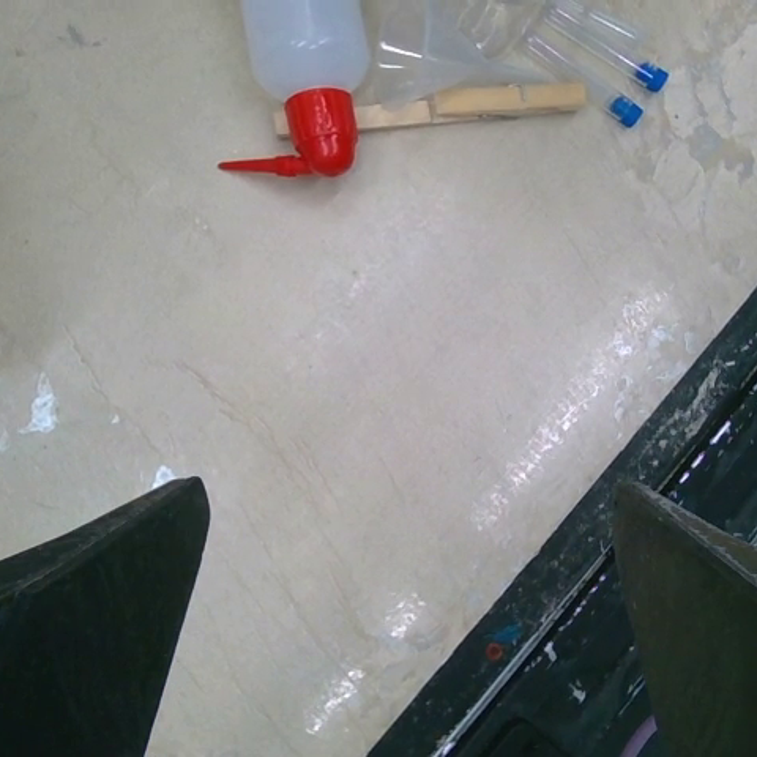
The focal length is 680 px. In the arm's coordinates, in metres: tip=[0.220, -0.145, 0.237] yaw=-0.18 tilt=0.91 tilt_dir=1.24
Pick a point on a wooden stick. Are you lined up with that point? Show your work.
Wooden stick: pixel (513, 101)
Going straight down, the gripper lands at: (347, 449)
Error right in the image ≈ 0.089 m
Error up in the image ≈ 0.193 m
Image right, in the arm's axes = (cos(yaw), sin(yaw)) = (cos(-0.18), sin(-0.18)) = (0.984, -0.179)
Image up, in the arm's axes = (-sin(yaw), cos(yaw)) = (0.179, 0.984)
Move = error right × image right + error up × image up = 0.089 × (0.984, -0.179) + 0.193 × (0.179, 0.984) = (0.122, 0.174) m
Target = tip + move = (0.220, -0.145) + (0.122, 0.174) = (0.342, 0.029) m
Length of the move = √(0.122² + 0.174²) = 0.213 m
Lined up (within 0.02 m)? 0.213 ≥ 0.02, so no
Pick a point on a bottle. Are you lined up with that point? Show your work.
Bottle: pixel (308, 48)
Going straight down, the gripper lands at: (347, 449)
Error right in the image ≈ -0.024 m
Error up in the image ≈ 0.191 m
Image right, in the arm's axes = (cos(yaw), sin(yaw)) = (cos(-0.18), sin(-0.18)) = (0.984, -0.179)
Image up, in the arm's axes = (-sin(yaw), cos(yaw)) = (0.179, 0.984)
Move = error right × image right + error up × image up = -0.024 × (0.984, -0.179) + 0.191 × (0.179, 0.984) = (0.011, 0.192) m
Target = tip + move = (0.220, -0.145) + (0.011, 0.192) = (0.231, 0.047) m
Length of the move = √(0.011² + 0.192²) = 0.192 m
Lined up (within 0.02 m)? 0.192 ≥ 0.02, so no
